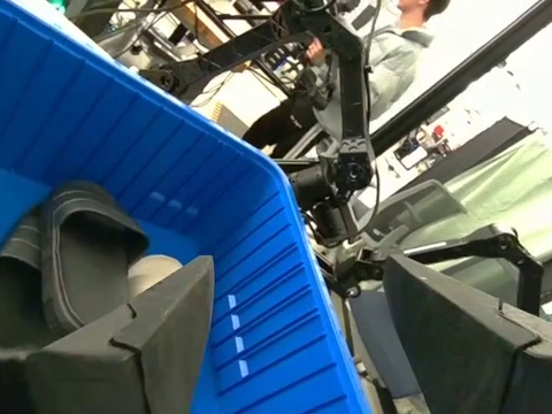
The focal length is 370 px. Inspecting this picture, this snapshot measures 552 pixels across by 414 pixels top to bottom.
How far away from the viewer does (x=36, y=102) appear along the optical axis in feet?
1.111

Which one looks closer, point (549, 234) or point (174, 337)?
point (174, 337)

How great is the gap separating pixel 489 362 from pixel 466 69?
2.373ft

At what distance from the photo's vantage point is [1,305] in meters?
0.273

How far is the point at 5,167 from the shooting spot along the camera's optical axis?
367 millimetres

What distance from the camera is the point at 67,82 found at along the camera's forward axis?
1.099ft

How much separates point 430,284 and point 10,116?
15.46 inches

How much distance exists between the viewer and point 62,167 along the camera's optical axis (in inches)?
15.13

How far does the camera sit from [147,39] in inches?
104.24

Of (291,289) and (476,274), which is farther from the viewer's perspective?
(476,274)

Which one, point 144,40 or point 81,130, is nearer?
point 81,130

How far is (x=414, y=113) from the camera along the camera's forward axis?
71.7 centimetres

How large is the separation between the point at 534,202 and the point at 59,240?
3061mm

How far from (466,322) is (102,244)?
341mm

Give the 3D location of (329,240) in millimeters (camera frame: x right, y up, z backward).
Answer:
(93, -59, -656)

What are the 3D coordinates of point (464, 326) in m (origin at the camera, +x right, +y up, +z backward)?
(0.036, -0.023, -0.071)

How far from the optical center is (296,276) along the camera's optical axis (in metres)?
0.375
